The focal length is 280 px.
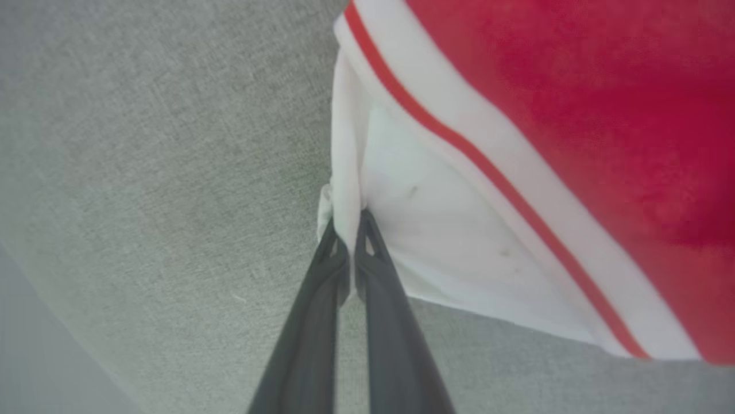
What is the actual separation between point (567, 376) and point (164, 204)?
0.631 ft

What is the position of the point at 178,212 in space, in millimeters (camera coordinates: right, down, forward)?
(-84, 7, 124)

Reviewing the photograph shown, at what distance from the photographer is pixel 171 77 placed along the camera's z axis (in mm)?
101

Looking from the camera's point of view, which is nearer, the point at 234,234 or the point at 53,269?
the point at 234,234

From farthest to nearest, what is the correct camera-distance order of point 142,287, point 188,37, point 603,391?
1. point 142,287
2. point 603,391
3. point 188,37

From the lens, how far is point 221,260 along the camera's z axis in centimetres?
12.9

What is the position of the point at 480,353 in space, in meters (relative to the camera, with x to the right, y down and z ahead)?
(0.049, 0.067, 0.118)

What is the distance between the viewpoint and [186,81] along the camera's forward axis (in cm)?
10.0

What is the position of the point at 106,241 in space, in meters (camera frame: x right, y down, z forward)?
(-0.140, 0.024, 0.147)

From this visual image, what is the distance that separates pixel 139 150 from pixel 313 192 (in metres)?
0.08

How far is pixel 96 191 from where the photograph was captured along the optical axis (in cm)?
13.5

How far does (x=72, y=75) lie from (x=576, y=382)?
0.25 meters

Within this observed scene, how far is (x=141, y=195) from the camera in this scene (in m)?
0.13

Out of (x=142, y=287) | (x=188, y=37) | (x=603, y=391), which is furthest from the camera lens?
(x=142, y=287)

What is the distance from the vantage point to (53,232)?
159 mm

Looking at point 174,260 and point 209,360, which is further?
point 209,360

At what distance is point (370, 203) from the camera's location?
10.1 centimetres

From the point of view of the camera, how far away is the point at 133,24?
0.319ft

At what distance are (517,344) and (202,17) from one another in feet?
0.55

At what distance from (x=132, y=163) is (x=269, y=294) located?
3.31 inches

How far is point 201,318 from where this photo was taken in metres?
0.15

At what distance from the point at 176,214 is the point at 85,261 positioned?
0.303ft

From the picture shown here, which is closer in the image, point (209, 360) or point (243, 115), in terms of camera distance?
point (243, 115)
